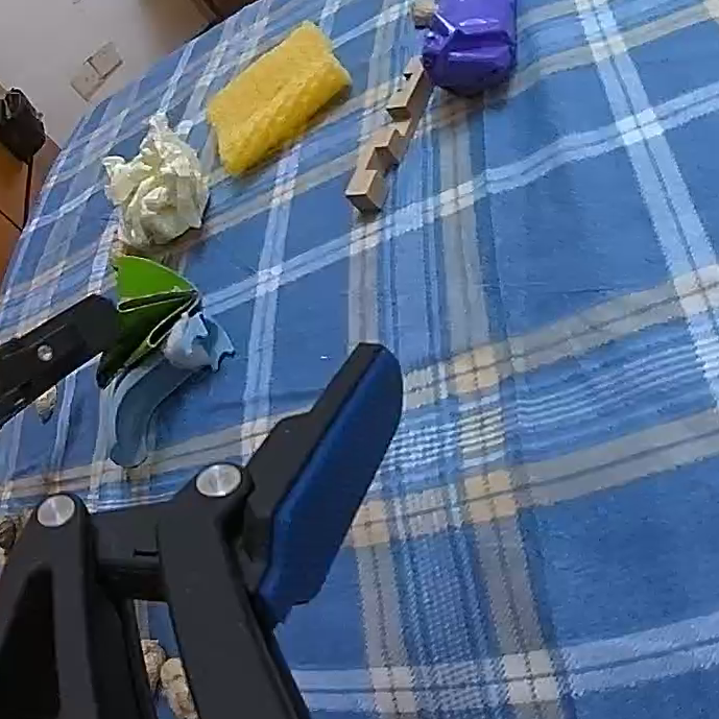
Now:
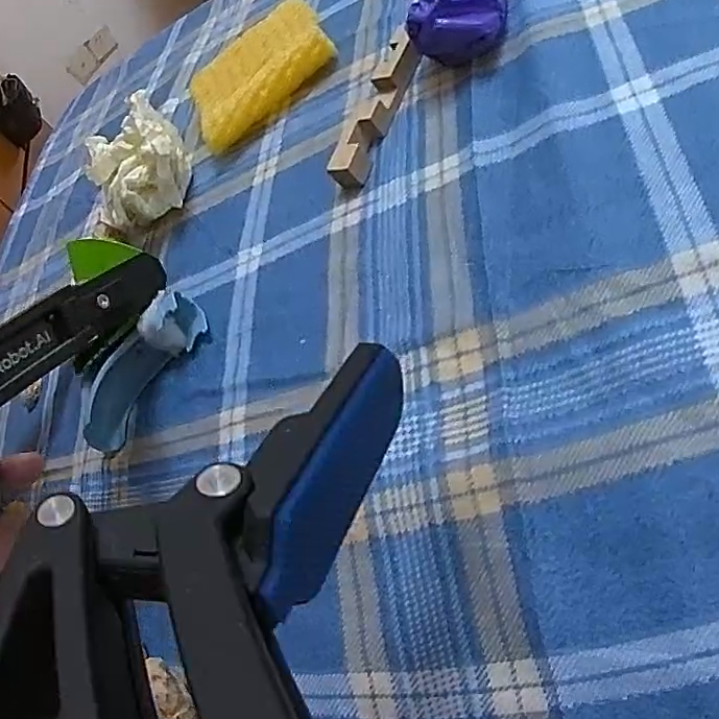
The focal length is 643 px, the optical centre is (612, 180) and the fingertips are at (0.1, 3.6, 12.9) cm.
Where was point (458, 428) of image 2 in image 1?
[475, 437]
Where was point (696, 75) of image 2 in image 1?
[697, 108]
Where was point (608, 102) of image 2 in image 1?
[615, 134]
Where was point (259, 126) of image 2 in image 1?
[275, 150]
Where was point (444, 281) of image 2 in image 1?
[460, 300]
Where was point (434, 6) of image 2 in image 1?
[448, 40]
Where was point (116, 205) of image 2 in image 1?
[135, 223]
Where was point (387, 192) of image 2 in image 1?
[404, 216]
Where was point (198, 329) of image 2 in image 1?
[222, 349]
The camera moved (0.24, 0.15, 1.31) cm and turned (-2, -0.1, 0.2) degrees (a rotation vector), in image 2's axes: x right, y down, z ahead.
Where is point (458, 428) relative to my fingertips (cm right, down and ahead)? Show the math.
In image 1: (475, 437)
Lens distortion: large, but it has little effect on this depth
With the camera's turn undone = (475, 437) rotated by (2, 0.1, -0.2) degrees = (479, 412)
Shift in x = 479 - 458 = 21 px
Pixels from centre = 479 - 612 = -133 px
Depth = (focal length × move right - pixels from centre × move ahead) / shift = (643 × 0.24 - (-133) × 1.31) / 21 = (154.32 - (-174.23)) / 21 = 328.55 / 21 = 15.6 cm
Right of the camera ≈ -4.0 cm
Down from the camera ≈ 6.5 cm
Offset = (right, down, depth) - fingertips = (-4.0, 6.5, 15.6) - (0.1, 3.6, 12.9) = (-4.1, 2.9, 2.7) cm
Between the fingers? no
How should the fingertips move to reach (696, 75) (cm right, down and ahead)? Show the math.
In image 1: (697, 108)
Lens distortion: too large to triangulate
Depth by eye ≈ 19.4 cm
Right of the camera = (x - centre x) × depth / focal length = (696 - 612) × 19.4 / 643 = 2.5 cm
Down from the camera = (y - centre y) × depth / focal length = (75 - 180) × 19.4 / 643 = -3.2 cm
Offset = (right, down, depth) - fingertips = (2.5, -3.2, 19.4) - (0.1, 3.6, 12.9) = (2.4, -6.8, 6.5) cm
Between the fingers? no
